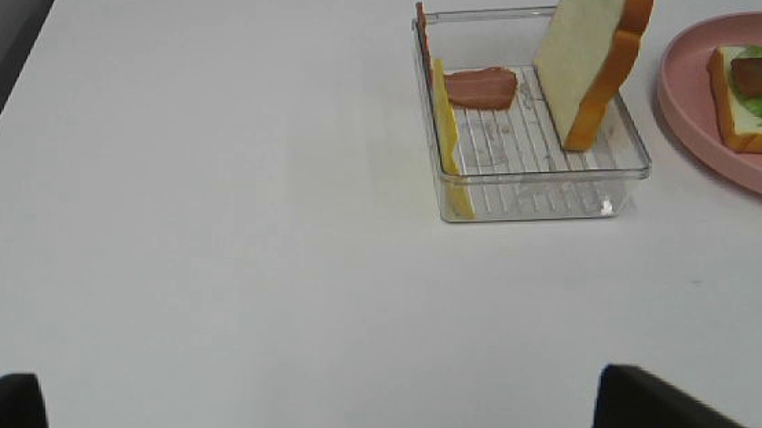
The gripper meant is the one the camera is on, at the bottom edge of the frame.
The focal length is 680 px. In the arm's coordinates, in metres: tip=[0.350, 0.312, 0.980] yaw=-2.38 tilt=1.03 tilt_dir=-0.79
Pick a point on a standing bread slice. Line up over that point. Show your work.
Standing bread slice: at (590, 35)
Going straight down, the gripper lands: below the picture
Offset right in the picture ≈ 0.185 m
Offset up in the picture ≈ 0.349 m
Picture right, in the arm's axes = (cos(yaw), sin(yaw)) = (cos(-2.38), sin(-2.38)) = (-0.724, -0.690)
Picture up, in the arm's axes = (-sin(yaw), cos(yaw)) = (0.690, -0.724)
Move = offset right * picture right + offset up * picture up = 0.185 * (-0.724, -0.690) + 0.349 * (0.690, -0.724) = (0.107, -0.380) m
New position = tip + move = (0.350, 0.312) + (0.107, -0.380) = (0.457, -0.068) m
Distance to move = sqrt(0.107^2 + (-0.380)^2) = 0.395 m
Lined up before moving (within 0.02 m)? 0.395 >= 0.02, so no
